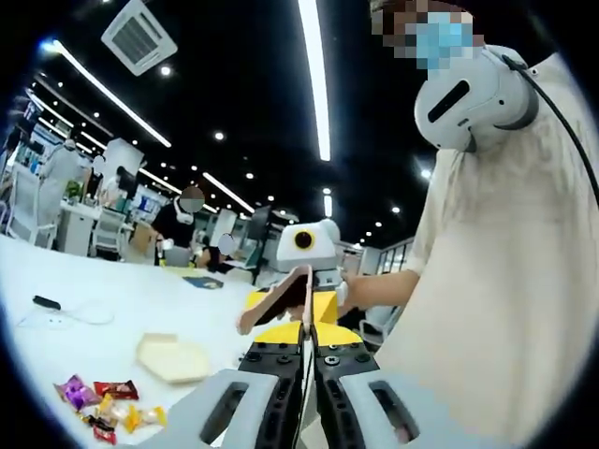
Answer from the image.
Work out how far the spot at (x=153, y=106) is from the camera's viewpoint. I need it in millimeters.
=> Looks like 2426 mm.
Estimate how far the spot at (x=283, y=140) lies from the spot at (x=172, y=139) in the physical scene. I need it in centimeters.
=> Estimated: 282.7 cm.
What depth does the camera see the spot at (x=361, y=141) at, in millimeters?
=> The spot at (x=361, y=141) sits about 2601 mm away.
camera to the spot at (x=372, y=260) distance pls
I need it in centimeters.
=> It's 613.2 cm away.
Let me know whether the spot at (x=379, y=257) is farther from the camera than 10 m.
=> No
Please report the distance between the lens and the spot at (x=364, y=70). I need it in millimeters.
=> Around 1479 mm.
